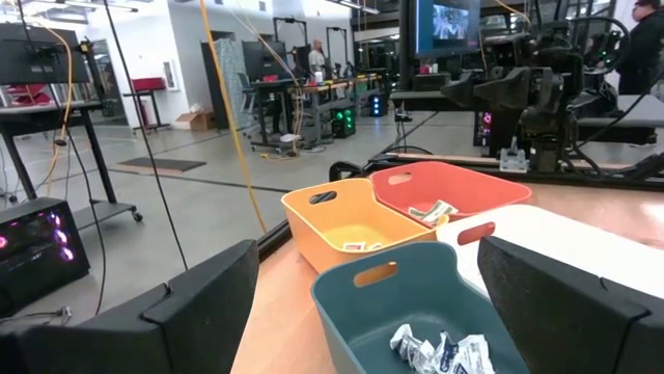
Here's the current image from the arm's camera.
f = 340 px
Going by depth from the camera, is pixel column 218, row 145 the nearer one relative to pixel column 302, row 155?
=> no
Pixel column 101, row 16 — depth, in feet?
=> 14.1
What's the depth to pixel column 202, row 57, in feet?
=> 16.0
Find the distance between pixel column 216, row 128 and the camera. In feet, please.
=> 16.4
